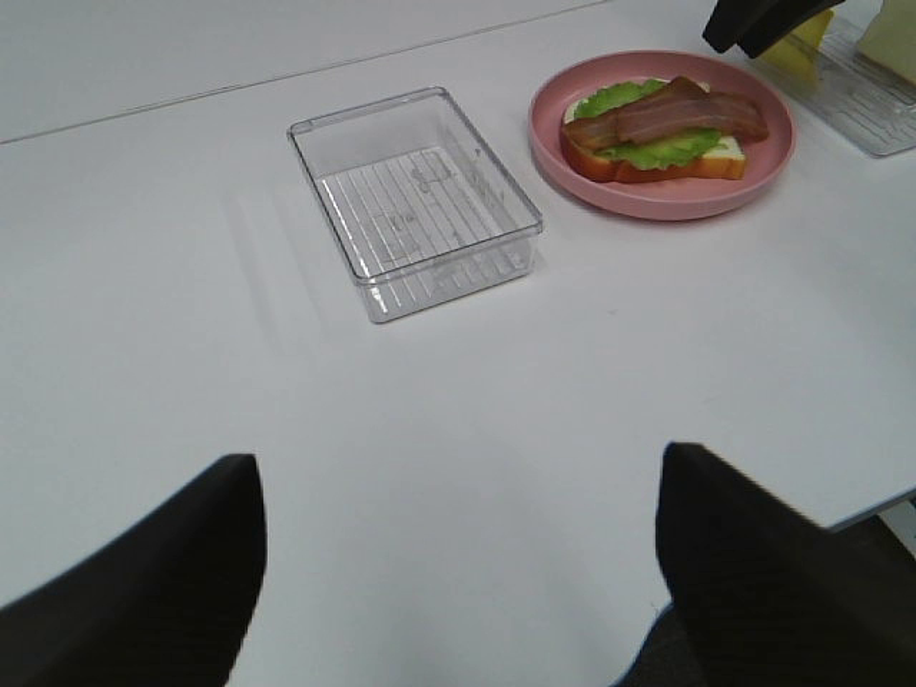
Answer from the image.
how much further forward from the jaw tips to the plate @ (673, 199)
Approx. 0.406 meters.
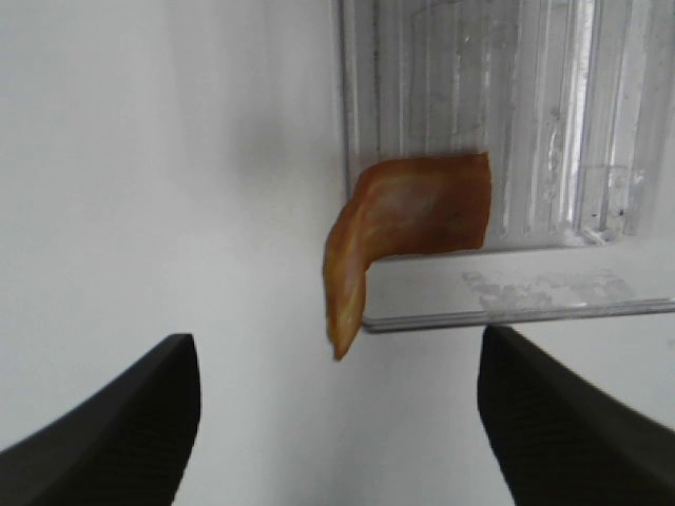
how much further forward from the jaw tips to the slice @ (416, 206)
Approx. 0.114 meters.
